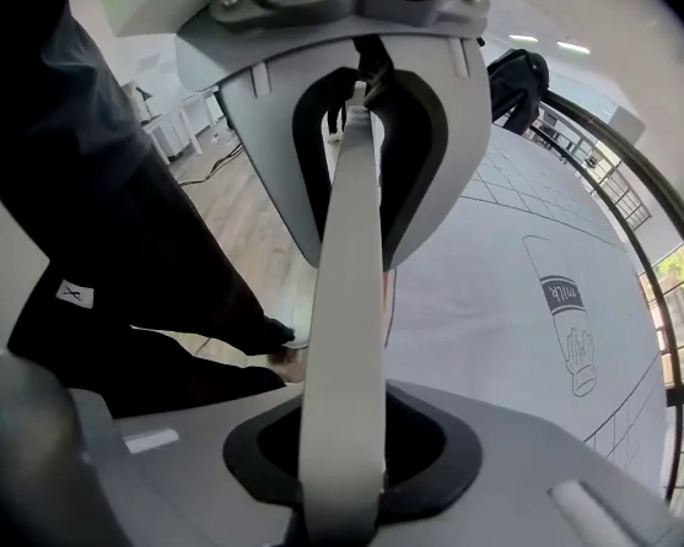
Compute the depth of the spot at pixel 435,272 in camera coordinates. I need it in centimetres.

Close to 14.2 centimetres.

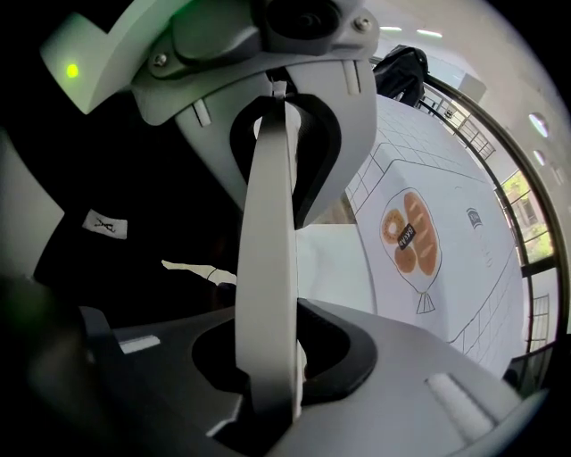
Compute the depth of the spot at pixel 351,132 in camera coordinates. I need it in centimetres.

Close to 4.9 centimetres.

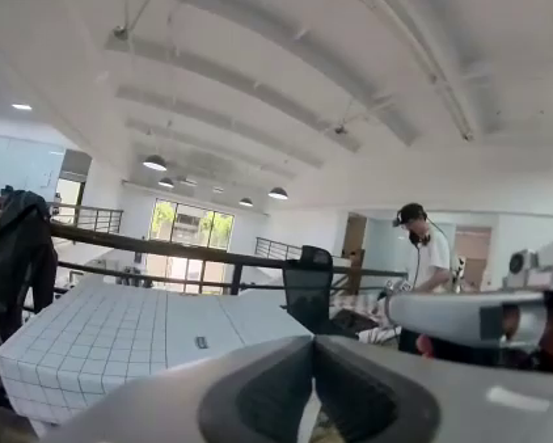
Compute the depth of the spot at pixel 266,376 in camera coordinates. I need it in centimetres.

Close to 6.4 centimetres.

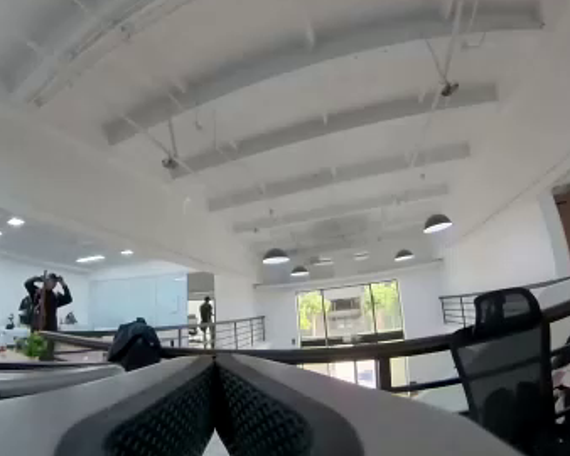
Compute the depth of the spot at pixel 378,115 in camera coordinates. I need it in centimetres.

Close to 351.5 centimetres.

